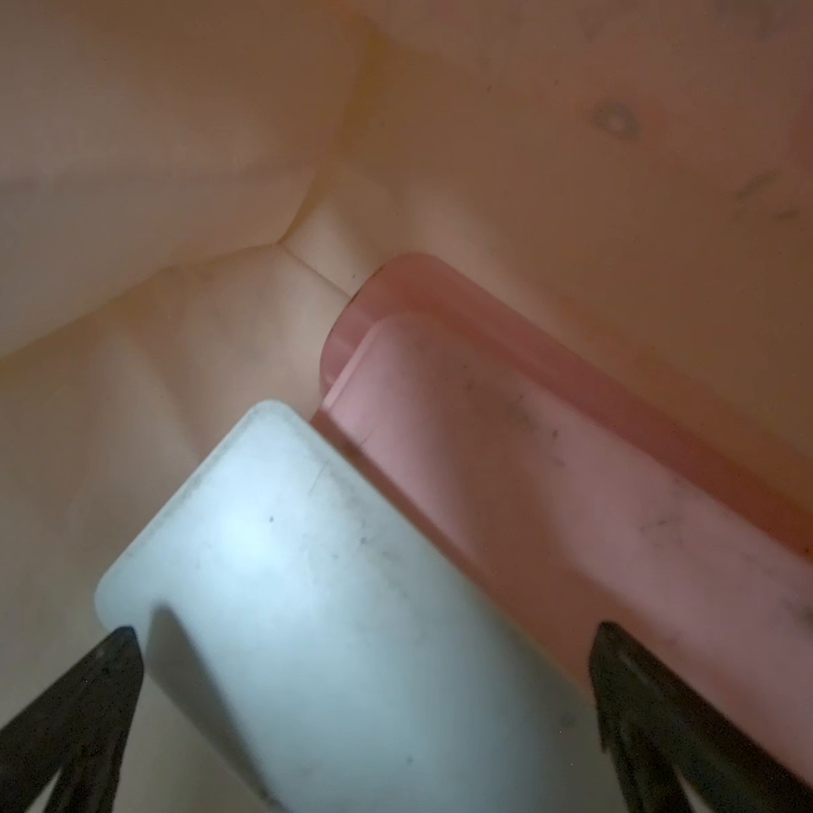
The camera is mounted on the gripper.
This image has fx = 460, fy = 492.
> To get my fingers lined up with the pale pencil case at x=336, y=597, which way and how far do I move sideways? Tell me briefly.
Around 0.6 centimetres left.
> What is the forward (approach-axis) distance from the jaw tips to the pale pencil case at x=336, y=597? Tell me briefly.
1.5 centimetres in the pointing direction.
